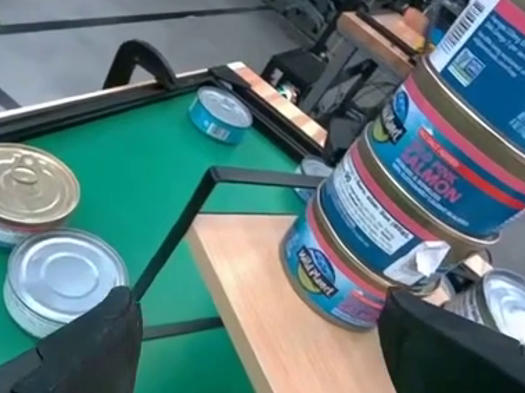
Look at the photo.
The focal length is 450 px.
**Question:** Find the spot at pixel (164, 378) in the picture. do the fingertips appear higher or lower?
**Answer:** higher

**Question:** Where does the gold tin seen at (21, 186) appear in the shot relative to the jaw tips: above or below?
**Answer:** above

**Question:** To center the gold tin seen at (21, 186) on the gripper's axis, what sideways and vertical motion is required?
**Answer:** 16.7 centimeters to the left; 3.0 centimeters down

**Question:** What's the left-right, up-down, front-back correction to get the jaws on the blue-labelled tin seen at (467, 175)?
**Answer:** 9.1 centimeters to the right; 1.6 centimeters up; 8.2 centimeters forward

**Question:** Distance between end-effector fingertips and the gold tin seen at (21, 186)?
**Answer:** 30.1 centimeters

